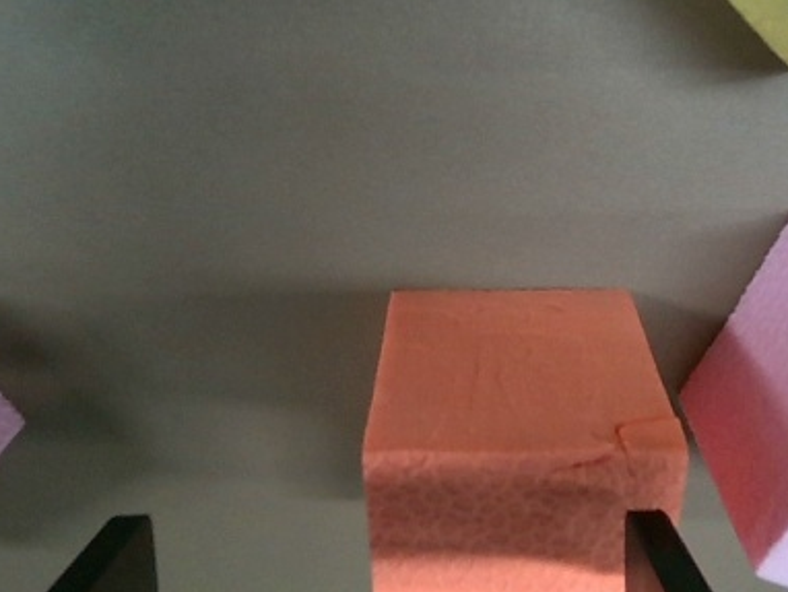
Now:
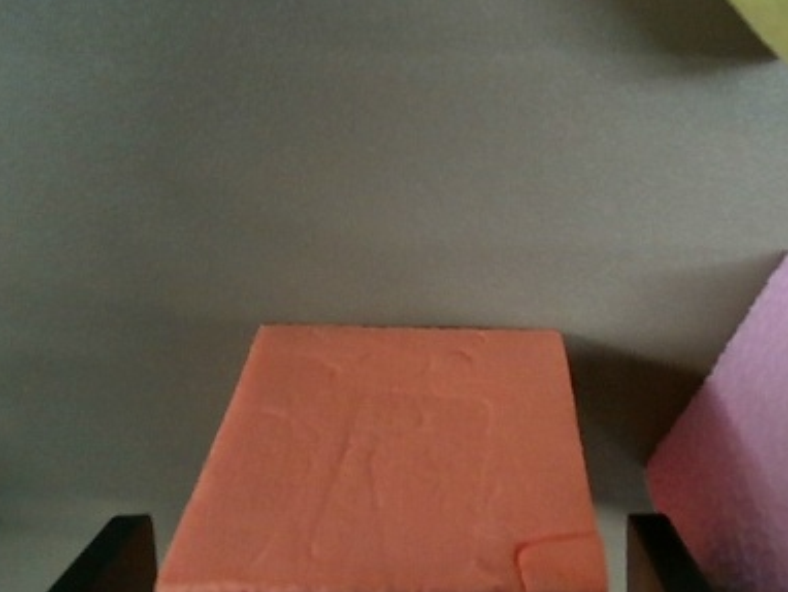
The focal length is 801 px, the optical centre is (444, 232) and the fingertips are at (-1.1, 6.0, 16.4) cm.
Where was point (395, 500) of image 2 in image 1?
[523, 400]
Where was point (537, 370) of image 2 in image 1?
[613, 315]
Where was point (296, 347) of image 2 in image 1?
[423, 305]
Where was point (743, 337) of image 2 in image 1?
[761, 278]
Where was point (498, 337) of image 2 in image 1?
[579, 294]
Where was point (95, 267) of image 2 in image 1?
[258, 248]
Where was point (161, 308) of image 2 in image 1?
[310, 280]
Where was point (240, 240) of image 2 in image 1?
[375, 224]
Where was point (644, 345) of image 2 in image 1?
[685, 294]
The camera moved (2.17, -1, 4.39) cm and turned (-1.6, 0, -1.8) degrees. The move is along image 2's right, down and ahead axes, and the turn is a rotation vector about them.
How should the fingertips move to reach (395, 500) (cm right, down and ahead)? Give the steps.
Same point in image 1: (523, 400)
Lens distortion: small
With the camera's turn undone = (523, 400) rotated by (1.6, 0, 1.8) degrees = (518, 379)
Parallax in x = 518 − 395 = 123 px
Pixels from centre = 518 − 444 = 74 px
Depth = (focal length × move right − pixels from centre × move ahead) ÷ parallax = (801 × 2.17 − 74 × 4.39) ÷ 123 = (1738.17 − 324.86) ÷ 123 = 1413.31 ÷ 123 = 11.5 cm
Right of the camera = (x − centre x) × depth ÷ focal length = (395 − 444) × 11.5 ÷ 801 = -0.7 cm
Down from the camera = (y − centre y) × depth ÷ focal length = (500 − 232) × 11.5 ÷ 801 = 3.8 cm
Offset = (right, down, depth) − fingertips = (-0.7, 3.8, 11.5) − (-1.1, 6.0, 16.4) = (0.4, -2.2, -4.9) cm
If I closed now, would that point be between the fingertips? no
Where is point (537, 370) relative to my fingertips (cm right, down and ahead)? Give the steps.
Same point in image 1: (613, 315)
Lens distortion: small
With the camera's turn undone = (613, 315) rotated by (1.6, 0, 1.8) degrees = (610, 298)
Parallax in x = 610 − 537 = 73 px
Pixels from centre = 610 − 444 = 166 px
Depth = (focal length × move right − pixels from centre × move ahead) ÷ parallax = (801 × 2.17 − 166 × 4.39) ÷ 73 = (1738.17 − 728.74) ÷ 73 = 1009.43 ÷ 73 = 13.8 cm
Right of the camera = (x − centre x) × depth ÷ focal length = (537 − 444) × 13.8 ÷ 801 = 1.6 cm
Down from the camera = (y − centre y) × depth ÷ focal length = (370 − 232) × 13.8 ÷ 801 = 2.4 cm
Offset = (right, down, depth) − fingertips = (1.6, 2.4, 13.8) − (-1.1, 6.0, 16.4) = (2.7, -3.6, -2.6) cm
If I closed now, would that point be between the fingertips? no
